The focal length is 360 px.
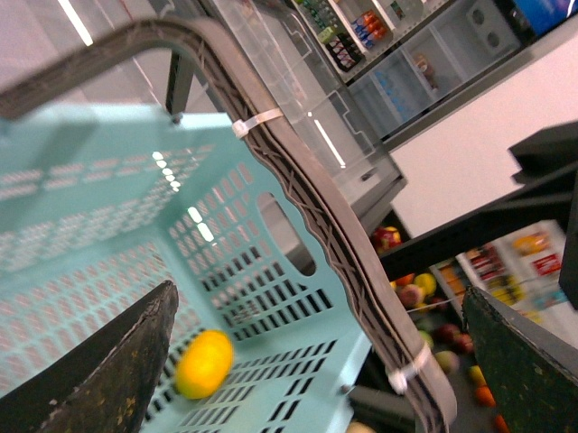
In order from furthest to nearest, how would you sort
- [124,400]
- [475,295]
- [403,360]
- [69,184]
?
[69,184] > [403,360] > [475,295] > [124,400]

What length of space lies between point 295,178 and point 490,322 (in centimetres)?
11.1

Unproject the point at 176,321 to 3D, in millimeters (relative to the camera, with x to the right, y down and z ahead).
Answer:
(-134, 122, 431)

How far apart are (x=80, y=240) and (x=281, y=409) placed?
0.25 metres

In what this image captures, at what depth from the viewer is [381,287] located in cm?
18.2

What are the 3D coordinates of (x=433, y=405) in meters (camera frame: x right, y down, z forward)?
(0.072, 0.091, 0.175)

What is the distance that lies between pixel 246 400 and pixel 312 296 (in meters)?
0.13

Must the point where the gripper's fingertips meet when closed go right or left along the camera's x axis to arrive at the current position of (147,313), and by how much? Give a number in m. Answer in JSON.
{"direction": "left", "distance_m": 0.041}

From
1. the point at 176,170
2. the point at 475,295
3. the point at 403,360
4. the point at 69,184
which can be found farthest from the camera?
the point at 176,170

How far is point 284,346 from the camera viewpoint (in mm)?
420

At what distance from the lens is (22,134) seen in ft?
0.65

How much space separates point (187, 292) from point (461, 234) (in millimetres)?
542

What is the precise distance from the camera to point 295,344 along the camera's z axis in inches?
16.21

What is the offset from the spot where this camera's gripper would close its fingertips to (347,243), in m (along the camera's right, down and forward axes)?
(0.020, -0.010, 0.074)

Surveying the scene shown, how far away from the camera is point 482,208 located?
0.68m

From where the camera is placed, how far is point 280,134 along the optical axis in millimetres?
179

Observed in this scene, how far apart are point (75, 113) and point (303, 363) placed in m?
0.29

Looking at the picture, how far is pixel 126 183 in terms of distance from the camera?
323 millimetres

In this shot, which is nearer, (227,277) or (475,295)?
(475,295)

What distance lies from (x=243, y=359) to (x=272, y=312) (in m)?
0.08

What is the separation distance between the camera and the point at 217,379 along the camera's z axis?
38.7cm

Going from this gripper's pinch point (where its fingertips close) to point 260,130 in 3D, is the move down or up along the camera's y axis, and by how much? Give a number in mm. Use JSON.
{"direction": "up", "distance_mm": 65}

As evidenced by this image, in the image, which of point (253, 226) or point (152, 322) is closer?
point (152, 322)

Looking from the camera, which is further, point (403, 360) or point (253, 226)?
point (253, 226)

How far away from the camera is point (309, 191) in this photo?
0.18 meters

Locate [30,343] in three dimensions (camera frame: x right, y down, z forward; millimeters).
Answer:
(-227, 109, 314)

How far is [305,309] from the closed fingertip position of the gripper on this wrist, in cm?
32.7
